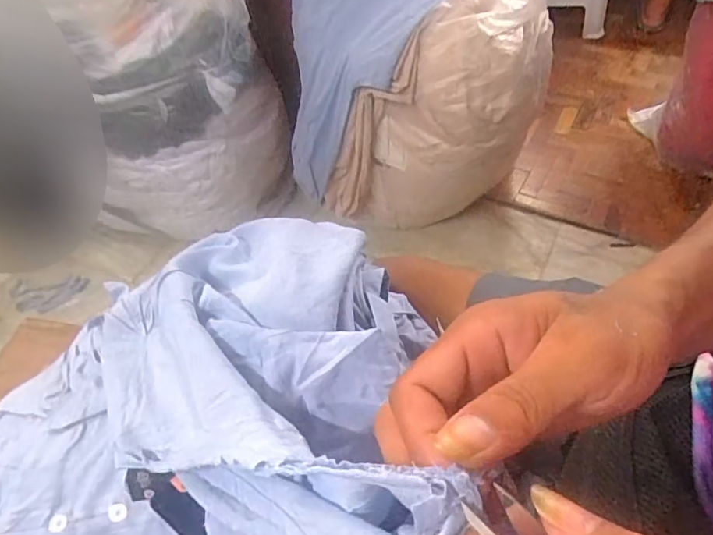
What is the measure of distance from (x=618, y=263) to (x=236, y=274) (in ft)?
3.27

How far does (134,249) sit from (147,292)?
38.64 inches

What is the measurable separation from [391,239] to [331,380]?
0.96m

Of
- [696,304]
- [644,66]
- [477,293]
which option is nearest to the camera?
[696,304]

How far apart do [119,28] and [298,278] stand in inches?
31.19

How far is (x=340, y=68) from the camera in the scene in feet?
3.30

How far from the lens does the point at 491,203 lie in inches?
51.55

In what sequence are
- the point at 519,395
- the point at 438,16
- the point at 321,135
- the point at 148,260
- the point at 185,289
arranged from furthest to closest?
the point at 148,260, the point at 321,135, the point at 438,16, the point at 185,289, the point at 519,395

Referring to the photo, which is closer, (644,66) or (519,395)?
(519,395)

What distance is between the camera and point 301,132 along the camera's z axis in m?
1.14

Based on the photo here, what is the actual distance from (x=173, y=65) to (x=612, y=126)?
3.822 feet

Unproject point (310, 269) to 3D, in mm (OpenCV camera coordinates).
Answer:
(-34, 2, 414)

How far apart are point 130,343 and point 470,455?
0.33 meters

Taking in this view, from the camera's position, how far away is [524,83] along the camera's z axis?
986 mm

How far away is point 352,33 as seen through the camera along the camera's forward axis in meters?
1.01

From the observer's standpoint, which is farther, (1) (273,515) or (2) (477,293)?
(2) (477,293)

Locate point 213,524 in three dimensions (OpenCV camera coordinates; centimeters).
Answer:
(-8.7, 16.0, 33.4)

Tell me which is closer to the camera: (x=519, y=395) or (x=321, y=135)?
(x=519, y=395)

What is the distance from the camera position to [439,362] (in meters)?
0.20

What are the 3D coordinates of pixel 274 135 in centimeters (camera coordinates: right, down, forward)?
(-18.8, -31.4, 127.4)

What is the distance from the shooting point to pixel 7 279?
1.37m

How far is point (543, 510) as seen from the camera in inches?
6.20

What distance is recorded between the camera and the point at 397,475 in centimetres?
18.1
